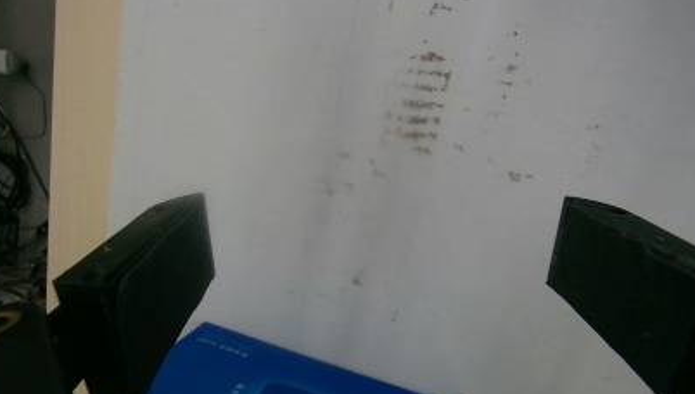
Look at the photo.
In this picture, how far from the camera is point (x=649, y=33), in millimetres? Answer in JSON.
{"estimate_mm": 239}
In this picture, how far from the camera is point (x=645, y=83), in millimetres? Answer in JSON.
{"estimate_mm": 243}
In this picture, how far from the camera is point (x=101, y=26), in millimetres? Answer in JSON.
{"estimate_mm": 341}
In this picture, how far from the camera is point (x=661, y=334), in millimetres? Answer in JSON.
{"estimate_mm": 66}
